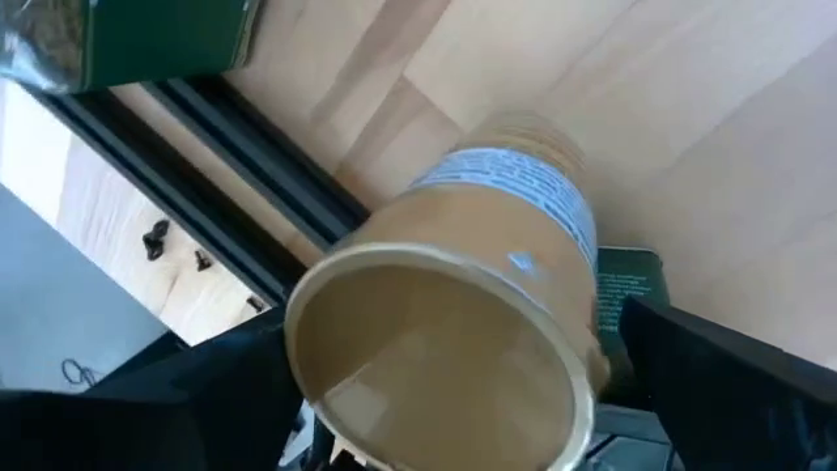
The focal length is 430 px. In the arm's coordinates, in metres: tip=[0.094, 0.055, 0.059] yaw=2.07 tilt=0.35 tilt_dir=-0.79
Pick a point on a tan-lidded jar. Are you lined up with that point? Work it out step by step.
Tan-lidded jar: pixel (449, 364)
Going straight down, the gripper lands at: (510, 207)
Offset right in the picture ≈ 0.002 m
Offset up in the picture ≈ 0.000 m
Picture right, in the arm's axes = (cos(yaw), sin(yaw)) = (cos(2.07), sin(2.07)) = (-0.479, 0.878)
Picture up, in the arm's axes = (-sin(yaw), cos(yaw)) = (-0.878, -0.479)
Move = offset right × picture right + offset up × picture up = 0.002 × (-0.479, 0.878) + 0.000 × (-0.878, -0.479) = (-0.001, 0.002) m
Goal = tip + move = (0.094, 0.055) + (-0.001, 0.002) = (0.093, 0.057) m
Distance to move = √((-0.001)² + 0.002²) = 0.002 m
Lined up (within 0.02 m)? 0.002 < 0.02, so yes
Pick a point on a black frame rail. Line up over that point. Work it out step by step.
Black frame rail: pixel (144, 157)
Going straight down, the gripper lands at: (510, 207)
Offset right in the picture ≈ -0.184 m
Offset up in the picture ≈ 0.011 m
Picture right, in the arm's axes = (cos(yaw), sin(yaw)) = (cos(2.07), sin(2.07)) = (-0.479, 0.878)
Picture up, in the arm's axes = (-sin(yaw), cos(yaw)) = (-0.878, -0.479)
Move = offset right × picture right + offset up × picture up = -0.184 × (-0.479, 0.878) + 0.011 × (-0.878, -0.479) = (0.078, -0.167) m
Goal = tip + move = (0.094, 0.055) + (0.078, -0.167) = (0.172, -0.112) m
Distance to move = √(0.078² + (-0.167)²) = 0.184 m
Lined up already (within 0.02 m)? 0.184 ≥ 0.02, so no
